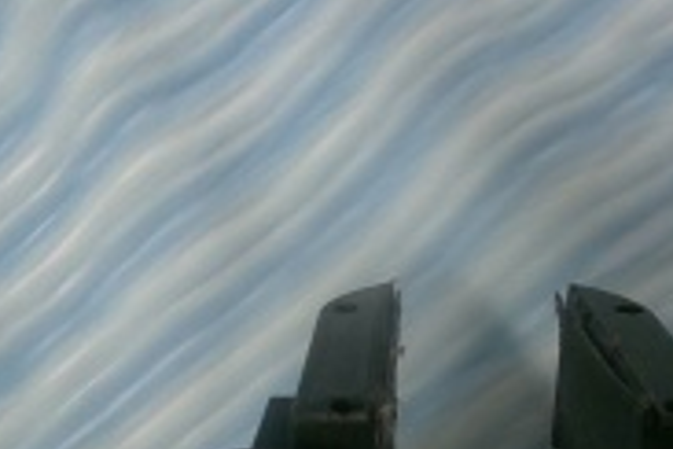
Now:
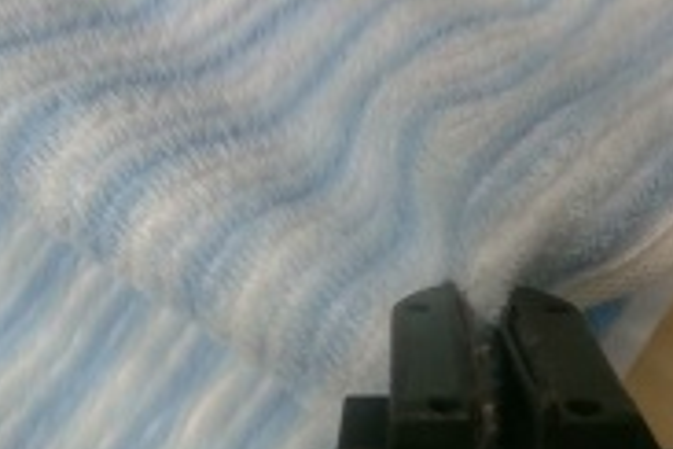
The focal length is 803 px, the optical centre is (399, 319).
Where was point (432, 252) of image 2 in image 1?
hidden
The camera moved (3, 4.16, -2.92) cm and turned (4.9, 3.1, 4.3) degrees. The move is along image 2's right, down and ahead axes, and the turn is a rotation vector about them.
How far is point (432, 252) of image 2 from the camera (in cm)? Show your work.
Match in image 1: hidden, so can't triangulate
Depth ≈ 15.4 cm
